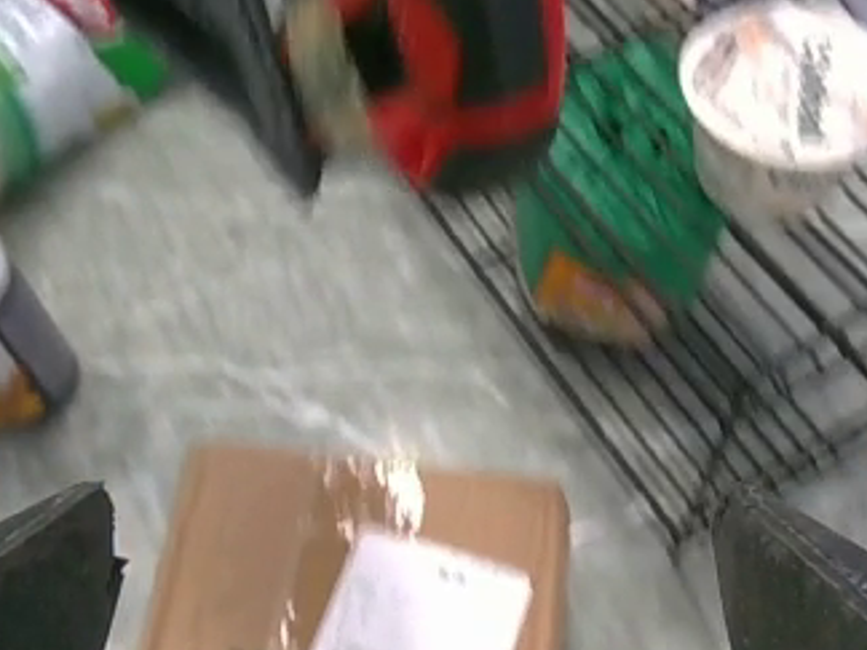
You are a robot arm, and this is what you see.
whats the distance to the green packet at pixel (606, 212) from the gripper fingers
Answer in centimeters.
37.9 cm.
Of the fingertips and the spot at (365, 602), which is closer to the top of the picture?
The fingertips.
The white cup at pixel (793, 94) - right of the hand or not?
Yes.
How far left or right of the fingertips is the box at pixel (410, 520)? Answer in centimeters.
1.3 cm left.
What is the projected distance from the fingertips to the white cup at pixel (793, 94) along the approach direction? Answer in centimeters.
30.0 cm.
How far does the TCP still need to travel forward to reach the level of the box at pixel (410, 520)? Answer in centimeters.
16.1 cm.
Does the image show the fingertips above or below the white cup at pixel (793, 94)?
Below.
